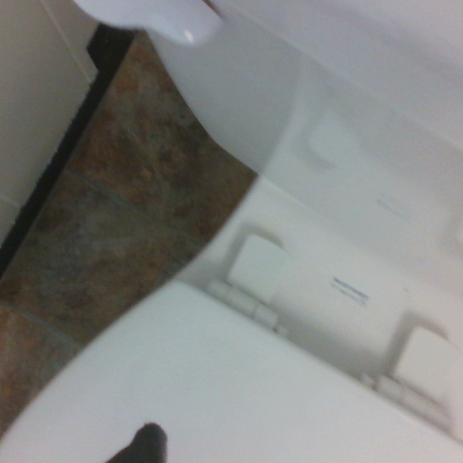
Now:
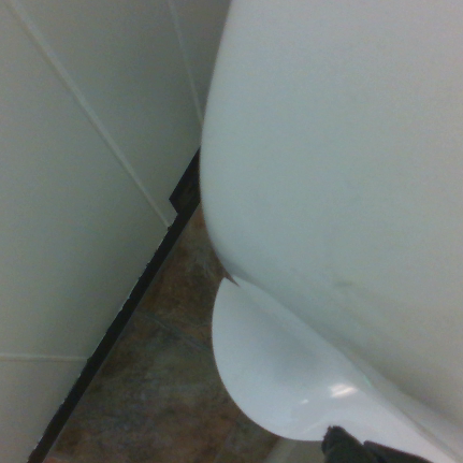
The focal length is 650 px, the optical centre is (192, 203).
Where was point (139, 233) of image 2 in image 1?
[59, 79]
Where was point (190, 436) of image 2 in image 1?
[121, 283]
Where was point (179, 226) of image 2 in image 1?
[102, 86]
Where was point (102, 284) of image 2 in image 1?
[27, 124]
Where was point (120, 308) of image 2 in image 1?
[49, 161]
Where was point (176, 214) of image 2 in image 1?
[97, 71]
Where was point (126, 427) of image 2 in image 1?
[62, 277]
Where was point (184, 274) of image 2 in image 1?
[110, 137]
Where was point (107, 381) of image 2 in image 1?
[43, 237]
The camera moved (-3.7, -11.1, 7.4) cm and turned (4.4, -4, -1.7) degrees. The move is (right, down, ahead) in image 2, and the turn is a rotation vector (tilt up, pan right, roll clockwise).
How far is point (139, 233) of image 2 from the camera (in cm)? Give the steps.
Match in image 1: (59, 79)
Lens distortion: small
Corrected for the turn = (59, 79) rotated by (-4.4, 4, 1.7) degrees = (110, 128)
Disparity in y = 128 - 233 = -105 px
Pixels from centre = 128 - 203 = -75 px
Depth = (focal length * move down - pixels from centre * move ahead) / disparity = (650 * (-11.1) - (-75) * 7.4) / (-105) = (-7215 - (-555)) / (-105) = -6660 / (-105) = 63.4 cm
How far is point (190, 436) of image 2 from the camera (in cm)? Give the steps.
Match in image 1: (121, 283)
Lens distortion: small
Corrected for the turn = (121, 283) rotated by (-4.4, 4, 1.7) degrees = (163, 332)
Disparity in y = 332 - 436 = -104 px
Pixels from centre = 332 - 203 = 129 px
Depth = (focal length * move down - pixels from centre * move ahead) / disparity = (650 * (-11.1) - 129 * 7.4) / (-104) = (-7215 - 954.6) / (-104) = -8169.6 / (-104) = 78.6 cm
